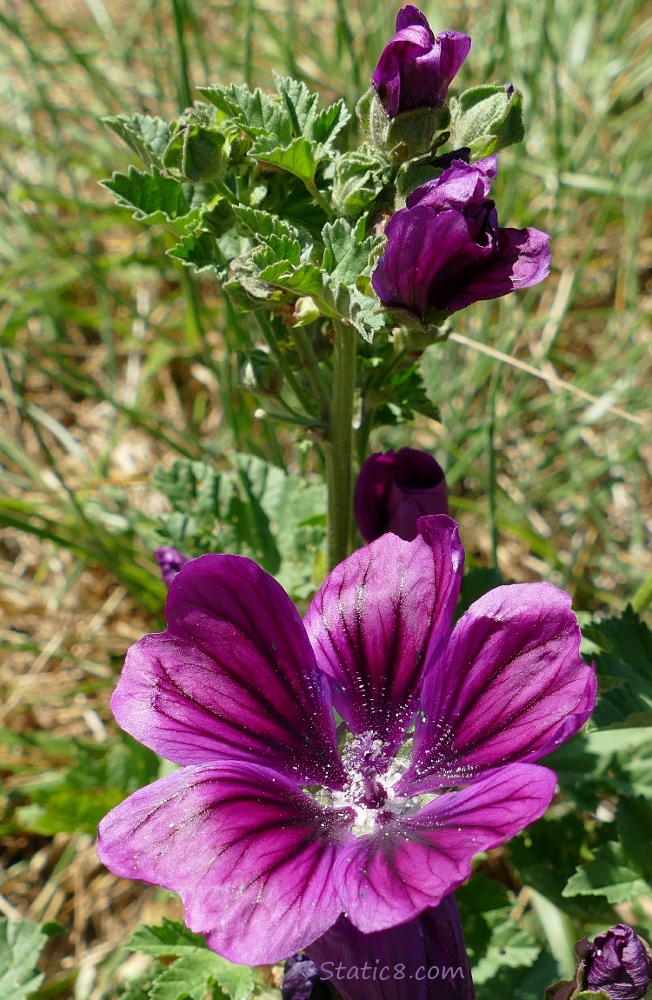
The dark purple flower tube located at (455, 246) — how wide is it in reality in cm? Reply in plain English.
The dark purple flower tube located at (455, 246) has a width of 1.8cm.
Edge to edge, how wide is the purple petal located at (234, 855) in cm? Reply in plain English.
To grasp the purple petal located at (234, 855), the gripper must open about 1.8cm.
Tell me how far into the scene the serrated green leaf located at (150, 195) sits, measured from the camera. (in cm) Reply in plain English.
The distance from the camera to the serrated green leaf located at (150, 195) is 19.0cm.
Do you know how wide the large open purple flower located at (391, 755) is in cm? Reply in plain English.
The real-world width of the large open purple flower located at (391, 755) is close to 5.7cm.
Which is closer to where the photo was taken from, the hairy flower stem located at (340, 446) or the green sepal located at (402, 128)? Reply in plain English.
Depth-wise, of the hairy flower stem located at (340, 446) and the green sepal located at (402, 128), the nearer is the green sepal.
